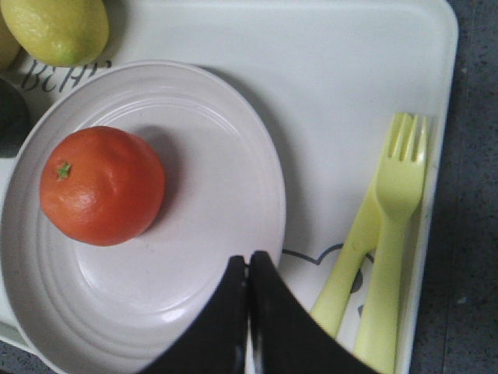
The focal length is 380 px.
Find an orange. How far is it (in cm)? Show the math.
Position in the image: (103, 183)
Edges: (44, 166), (160, 205)
Size in pixels = sqrt((160 - 44)**2 + (205 - 166)**2) = 122 px
Real size ~ 6.7 cm
Depth = focal length * real size / size in pixels = 380 * 6.7 / 122 = 20.9 cm
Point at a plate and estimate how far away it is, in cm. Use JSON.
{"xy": [113, 305], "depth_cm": 25.0}
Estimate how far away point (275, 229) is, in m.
0.222
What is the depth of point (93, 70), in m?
0.297
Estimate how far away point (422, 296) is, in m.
0.203
